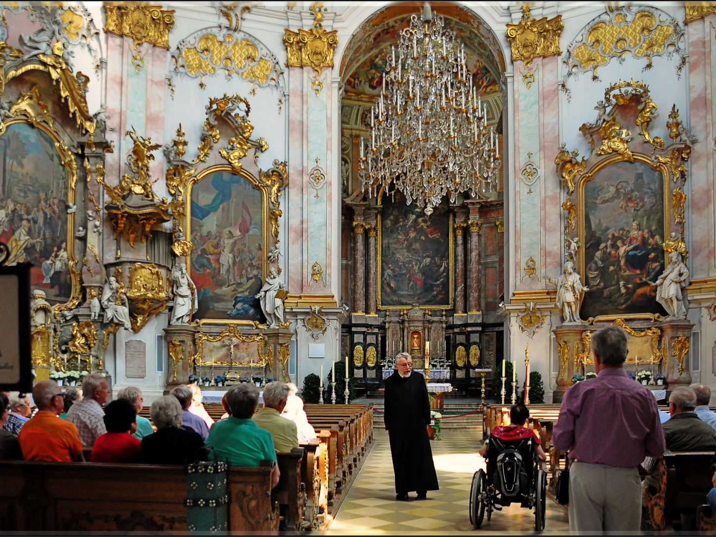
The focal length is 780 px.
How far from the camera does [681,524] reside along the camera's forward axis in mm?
6014

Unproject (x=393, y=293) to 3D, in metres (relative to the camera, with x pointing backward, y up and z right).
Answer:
(-27.20, -0.87, 1.24)

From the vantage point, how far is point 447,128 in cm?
1560

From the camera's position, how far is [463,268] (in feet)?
87.9

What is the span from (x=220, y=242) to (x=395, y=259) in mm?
8617

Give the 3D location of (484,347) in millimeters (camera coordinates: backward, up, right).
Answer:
(-25742, -2589, 4155)

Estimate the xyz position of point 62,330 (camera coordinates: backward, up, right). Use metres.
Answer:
(-15.78, -1.26, -6.02)

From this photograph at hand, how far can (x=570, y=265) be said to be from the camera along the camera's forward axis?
1964 centimetres

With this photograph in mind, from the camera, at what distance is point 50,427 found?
5.49m

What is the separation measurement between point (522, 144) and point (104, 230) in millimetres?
11015

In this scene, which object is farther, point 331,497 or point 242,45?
point 242,45

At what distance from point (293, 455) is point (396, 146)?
1043 cm

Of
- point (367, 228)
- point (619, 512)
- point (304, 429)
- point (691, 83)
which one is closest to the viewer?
point (619, 512)

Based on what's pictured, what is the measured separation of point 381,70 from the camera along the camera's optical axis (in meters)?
26.1

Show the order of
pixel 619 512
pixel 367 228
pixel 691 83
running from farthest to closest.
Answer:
1. pixel 367 228
2. pixel 691 83
3. pixel 619 512

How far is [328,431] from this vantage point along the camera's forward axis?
27.6 feet

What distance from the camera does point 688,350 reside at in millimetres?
18231

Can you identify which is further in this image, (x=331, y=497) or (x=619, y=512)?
(x=331, y=497)

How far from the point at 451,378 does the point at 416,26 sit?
1344 cm

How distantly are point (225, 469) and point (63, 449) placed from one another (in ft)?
4.47

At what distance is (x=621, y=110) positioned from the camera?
19962 millimetres

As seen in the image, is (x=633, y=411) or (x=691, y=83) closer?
(x=633, y=411)

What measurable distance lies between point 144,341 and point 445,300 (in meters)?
12.1
